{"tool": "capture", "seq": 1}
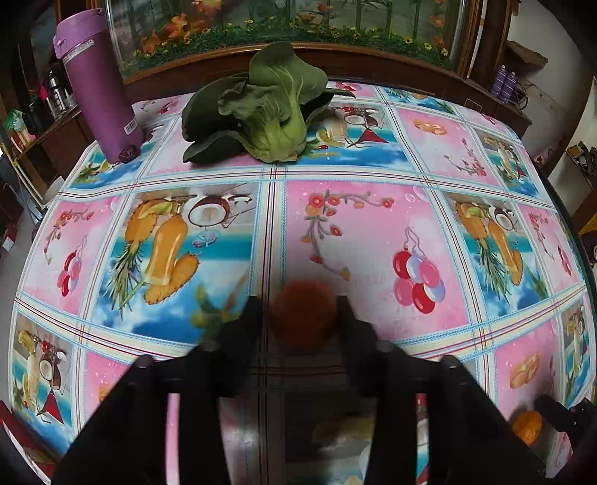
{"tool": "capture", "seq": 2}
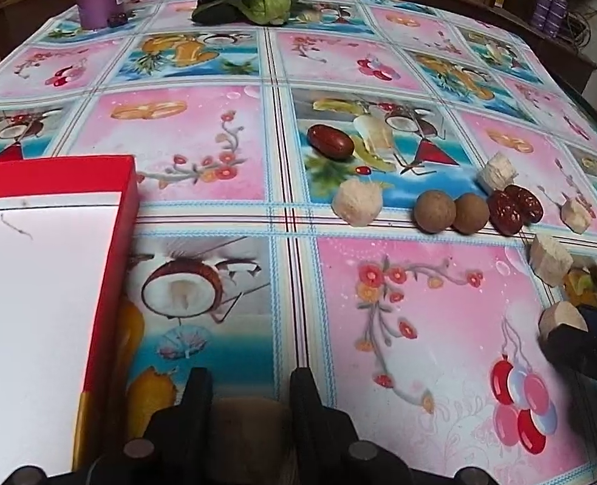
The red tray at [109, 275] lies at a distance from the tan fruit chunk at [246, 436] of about 7 centimetres.
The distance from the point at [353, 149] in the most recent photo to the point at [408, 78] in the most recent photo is 16 centimetres.
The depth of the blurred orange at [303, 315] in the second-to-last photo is 10 centimetres.
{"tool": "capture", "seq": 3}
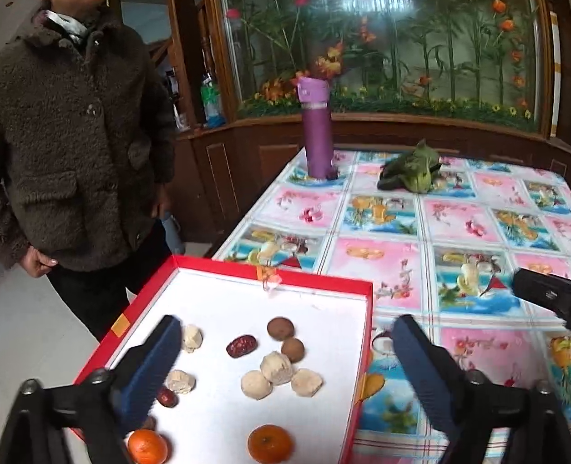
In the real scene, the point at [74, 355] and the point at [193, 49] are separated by 182 centimetres, point to point.
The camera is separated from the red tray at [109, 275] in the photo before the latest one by 12 centimetres.
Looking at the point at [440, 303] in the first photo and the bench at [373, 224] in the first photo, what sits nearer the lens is the point at [440, 303] in the first photo.
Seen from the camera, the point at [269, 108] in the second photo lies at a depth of 24 centimetres.
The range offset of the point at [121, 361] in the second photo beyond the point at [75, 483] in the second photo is 6 centimetres.
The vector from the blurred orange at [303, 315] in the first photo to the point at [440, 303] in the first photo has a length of 9 centimetres.
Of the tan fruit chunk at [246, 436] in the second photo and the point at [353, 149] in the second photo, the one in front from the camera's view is the tan fruit chunk at [246, 436] in the second photo.
